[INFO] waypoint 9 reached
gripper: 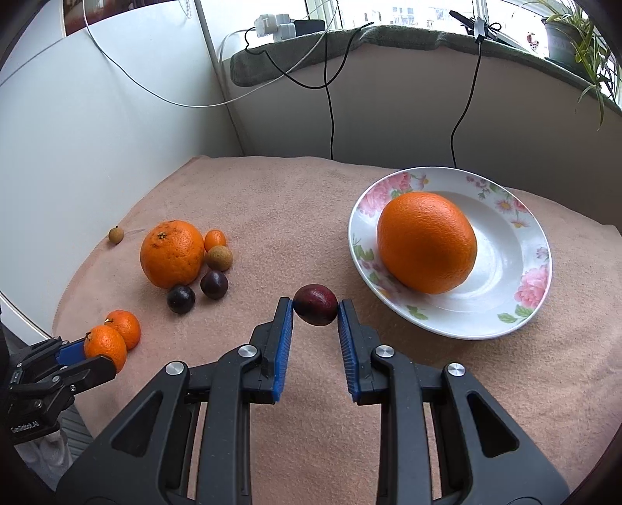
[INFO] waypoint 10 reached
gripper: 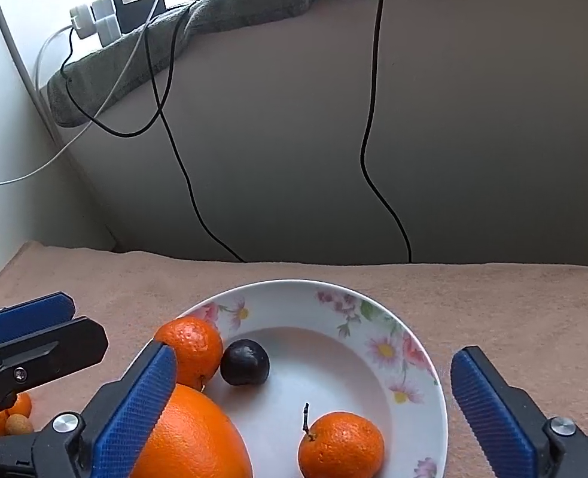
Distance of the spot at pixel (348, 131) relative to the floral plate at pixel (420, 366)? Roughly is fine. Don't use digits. Two hundred forty-one millimetres.
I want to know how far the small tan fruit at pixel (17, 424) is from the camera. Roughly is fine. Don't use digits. One hundred ninety-eight millimetres.
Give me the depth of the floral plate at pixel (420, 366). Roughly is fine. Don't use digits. One hundred fifty-three millimetres.
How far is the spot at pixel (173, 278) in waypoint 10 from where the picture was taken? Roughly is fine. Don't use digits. Three hundred two millimetres.
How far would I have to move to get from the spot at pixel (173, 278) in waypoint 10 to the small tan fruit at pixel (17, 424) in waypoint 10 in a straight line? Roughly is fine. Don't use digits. One hundred eighty-eight millimetres.
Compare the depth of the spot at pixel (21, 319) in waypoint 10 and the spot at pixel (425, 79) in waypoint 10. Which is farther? The spot at pixel (425, 79) in waypoint 10.
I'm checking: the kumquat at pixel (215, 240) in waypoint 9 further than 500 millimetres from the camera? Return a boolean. False
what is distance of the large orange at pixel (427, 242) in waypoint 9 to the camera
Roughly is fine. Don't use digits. One hundred twenty-eight millimetres.
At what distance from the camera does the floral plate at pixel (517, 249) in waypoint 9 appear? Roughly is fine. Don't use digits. One hundred fifty-one millimetres.
